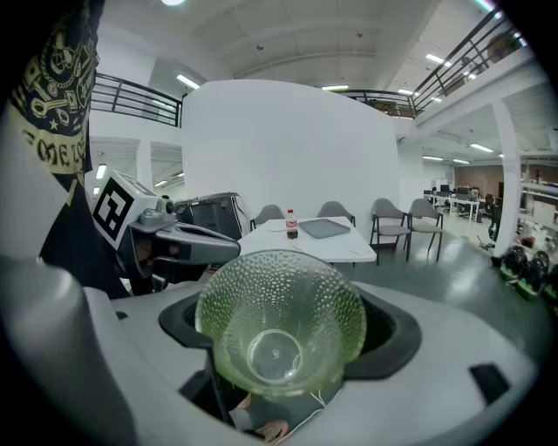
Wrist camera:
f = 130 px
The scene depth at the surface at 185,207 is 6 feet.
Looking through the camera, the surface at 224,159 is about 7 feet away.
The image puts the surface at 355,198 at a depth of 6 feet.
The distance from the camera to the surface at 255,166 is 7 feet.
The surface at 266,101 is at a depth of 6 feet.
The distance from the camera to the surface at 328,175 is 6 feet.
